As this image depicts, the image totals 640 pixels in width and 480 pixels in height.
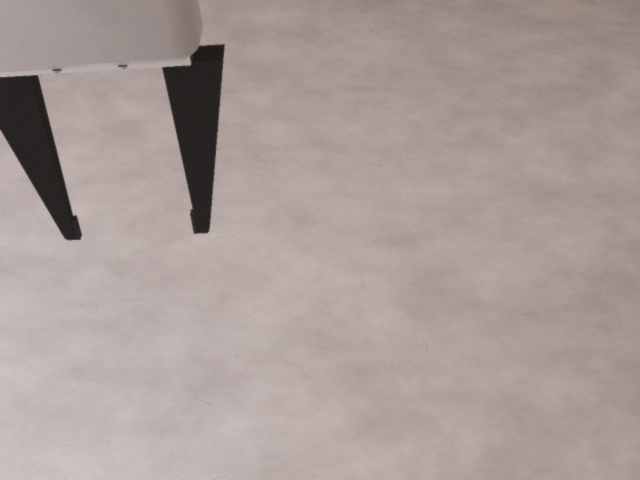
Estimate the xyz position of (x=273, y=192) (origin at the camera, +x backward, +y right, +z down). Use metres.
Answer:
(-1.308, -0.041, -0.042)

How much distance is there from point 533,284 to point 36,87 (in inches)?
21.01

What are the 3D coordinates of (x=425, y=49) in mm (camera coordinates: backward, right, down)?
(-1599, 114, -206)

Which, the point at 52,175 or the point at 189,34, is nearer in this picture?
the point at 189,34

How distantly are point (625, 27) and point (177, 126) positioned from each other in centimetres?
100.1

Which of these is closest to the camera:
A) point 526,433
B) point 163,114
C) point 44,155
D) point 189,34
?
point 189,34

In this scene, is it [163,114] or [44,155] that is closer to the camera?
[44,155]

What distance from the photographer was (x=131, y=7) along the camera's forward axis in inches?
28.27

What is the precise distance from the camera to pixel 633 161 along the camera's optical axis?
138.0 cm

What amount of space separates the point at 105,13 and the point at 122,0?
12mm

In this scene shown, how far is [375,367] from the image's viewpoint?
1.080 meters

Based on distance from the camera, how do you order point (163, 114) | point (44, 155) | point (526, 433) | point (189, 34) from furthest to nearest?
point (163, 114)
point (526, 433)
point (44, 155)
point (189, 34)

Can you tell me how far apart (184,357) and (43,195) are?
11.56 inches

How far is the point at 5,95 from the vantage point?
0.771 meters

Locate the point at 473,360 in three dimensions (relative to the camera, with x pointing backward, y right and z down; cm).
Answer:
(-109.1, 11.3, 8.9)

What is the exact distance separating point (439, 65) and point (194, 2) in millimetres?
850

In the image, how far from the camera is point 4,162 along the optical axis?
4.405 ft

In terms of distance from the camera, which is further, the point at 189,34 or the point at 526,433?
the point at 526,433

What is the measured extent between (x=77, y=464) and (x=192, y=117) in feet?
0.999

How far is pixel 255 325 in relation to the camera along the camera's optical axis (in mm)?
1123

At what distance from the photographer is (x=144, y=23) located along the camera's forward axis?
724 millimetres

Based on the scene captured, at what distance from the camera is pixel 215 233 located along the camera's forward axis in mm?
1242

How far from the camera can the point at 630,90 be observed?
152.1 cm
